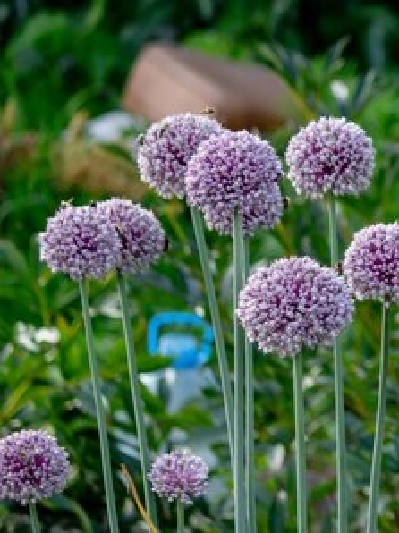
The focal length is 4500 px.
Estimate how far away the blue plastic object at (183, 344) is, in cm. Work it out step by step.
Endpoints: (146, 340), (212, 340)
Actual size ≈ 5.4 cm
Apparent size = 212 − 146 = 66 px
Distance = focal length × actual size ÷ apparent size = 4500 × 5.4 ÷ 66 = 368.2 cm
